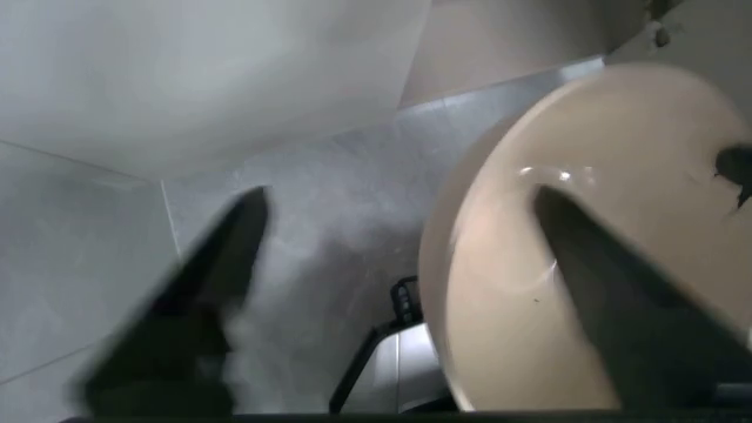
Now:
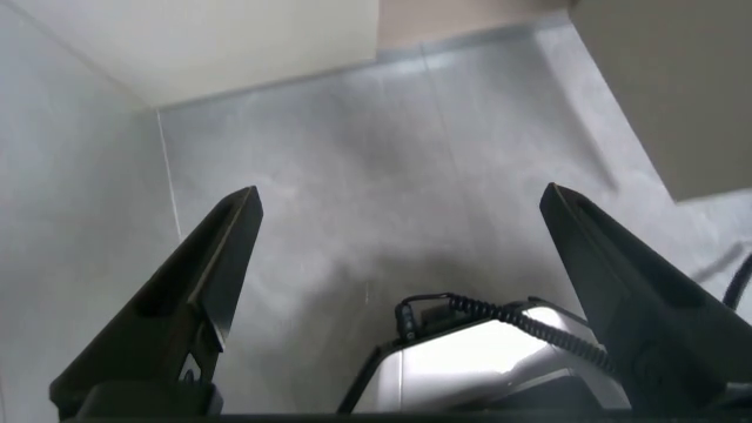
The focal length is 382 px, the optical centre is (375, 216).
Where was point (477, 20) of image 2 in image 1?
[505, 68]
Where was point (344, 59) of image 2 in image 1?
[359, 118]
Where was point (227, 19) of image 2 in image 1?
[232, 112]
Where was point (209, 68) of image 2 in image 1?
[212, 146]
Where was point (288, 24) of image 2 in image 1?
[300, 105]
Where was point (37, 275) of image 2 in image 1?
out of view
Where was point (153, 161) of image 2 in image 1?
[155, 235]
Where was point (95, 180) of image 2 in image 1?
[97, 291]
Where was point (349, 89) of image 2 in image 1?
[362, 138]
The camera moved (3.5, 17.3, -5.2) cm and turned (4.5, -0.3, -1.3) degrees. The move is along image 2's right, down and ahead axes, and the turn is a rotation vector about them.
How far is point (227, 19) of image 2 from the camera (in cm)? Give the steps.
Same point in image 1: (232, 112)
Lens distortion: small
With the camera's turn undone = (232, 112) rotated by (-4.5, 0.3, 1.3) degrees = (239, 141)
Shift in y = 141 - 19 = 122 px
Pixels from centre = 141 - 216 = -75 px
Depth = (focal length · move down - pixels from centre · move ahead) / shift = (382 · 17.3 - (-75) · (-5.2)) / 122 = (6608.6 - 390) / 122 = 6218.6 / 122 = 51.0 cm
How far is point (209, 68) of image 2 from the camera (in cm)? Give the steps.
Same point in image 1: (212, 146)
Lens distortion: small
With the camera's turn undone = (212, 146) rotated by (-4.5, 0.3, 1.3) degrees = (217, 173)
Shift in y = 173 - 68 = 105 px
Pixels from centre = 173 - 216 = -43 px
Depth = (focal length · move down - pixels from centre · move ahead) / shift = (382 · 17.3 - (-43) · (-5.2)) / 105 = (6608.6 - 223.6) / 105 = 6385 / 105 = 60.8 cm
